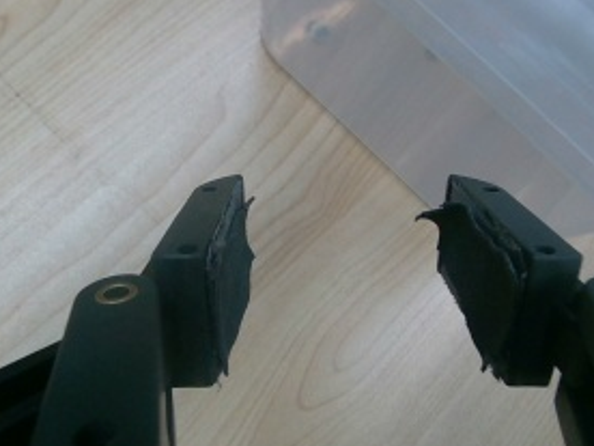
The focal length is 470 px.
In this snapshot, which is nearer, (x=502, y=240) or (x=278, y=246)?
(x=502, y=240)

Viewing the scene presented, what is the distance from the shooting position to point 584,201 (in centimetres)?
14.5

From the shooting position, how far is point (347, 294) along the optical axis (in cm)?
20.8

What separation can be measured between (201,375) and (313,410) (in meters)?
0.128

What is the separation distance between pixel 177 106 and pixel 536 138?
0.158 meters

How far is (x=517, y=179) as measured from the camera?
0.164 meters

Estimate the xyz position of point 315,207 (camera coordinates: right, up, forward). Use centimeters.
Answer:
(0.9, 0.7, 21.6)

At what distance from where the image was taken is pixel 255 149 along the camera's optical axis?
0.219 m

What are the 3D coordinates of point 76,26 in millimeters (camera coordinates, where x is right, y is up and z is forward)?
(-106, 94, 225)

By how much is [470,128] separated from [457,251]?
78mm

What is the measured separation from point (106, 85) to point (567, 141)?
0.636ft

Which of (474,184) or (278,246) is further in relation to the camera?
(278,246)

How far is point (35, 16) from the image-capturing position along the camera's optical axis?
0.736ft

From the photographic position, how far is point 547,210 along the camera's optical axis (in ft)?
0.536

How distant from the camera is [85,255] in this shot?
0.202 m

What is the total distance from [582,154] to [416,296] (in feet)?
0.341

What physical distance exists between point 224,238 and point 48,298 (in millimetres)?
147

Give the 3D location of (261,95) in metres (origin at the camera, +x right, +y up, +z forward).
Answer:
(-0.017, 0.062, 0.226)

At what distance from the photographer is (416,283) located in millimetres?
212

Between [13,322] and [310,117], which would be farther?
[310,117]

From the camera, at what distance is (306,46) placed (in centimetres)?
20.2

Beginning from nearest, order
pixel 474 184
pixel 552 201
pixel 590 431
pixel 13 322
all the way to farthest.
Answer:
pixel 590 431, pixel 474 184, pixel 552 201, pixel 13 322

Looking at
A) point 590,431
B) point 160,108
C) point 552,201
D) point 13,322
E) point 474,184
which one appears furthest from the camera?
point 160,108
